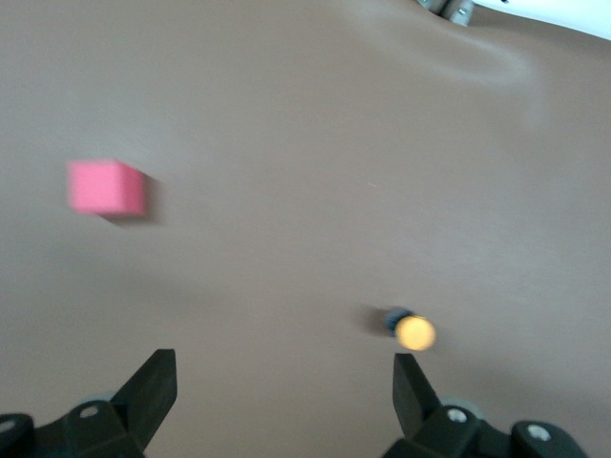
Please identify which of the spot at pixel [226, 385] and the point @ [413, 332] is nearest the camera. the point @ [413, 332]
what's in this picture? a pink block and a small yellow-topped object with a dark body sit on a plain greyish surface, with two black gripper fingers at the bottom and part of something white in the top right corner.
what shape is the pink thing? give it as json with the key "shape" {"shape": "cube"}
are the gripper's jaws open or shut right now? open
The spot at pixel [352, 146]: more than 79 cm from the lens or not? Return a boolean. false
